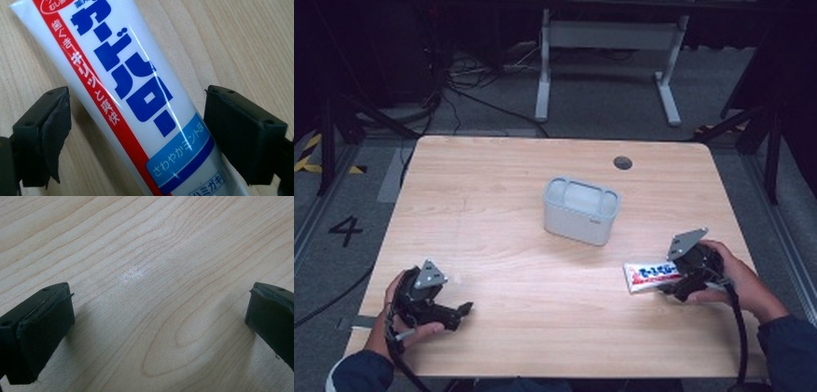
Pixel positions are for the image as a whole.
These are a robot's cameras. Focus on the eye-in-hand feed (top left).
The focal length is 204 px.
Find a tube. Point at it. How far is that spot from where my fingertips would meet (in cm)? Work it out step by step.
Where the fingertips would meet: pixel (136, 95), depth ~ 11.2 cm
Tube: pixel (128, 78), depth ~ 8.6 cm
Forward = object depth - fingertip depth = 8.6 - 11.2 = -2.6 cm
Right of the fingertips ~ -0.5 cm
Down from the fingertips ~ -0.9 cm
Distance = sqrt(forward**2 + right**2 + down**2) = sqrt((-2.6)**2 + (-0.5)**2 + (-0.9)**2) = 2.8 cm
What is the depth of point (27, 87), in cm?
10.8
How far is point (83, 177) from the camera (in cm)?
10.6
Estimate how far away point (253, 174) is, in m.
0.07
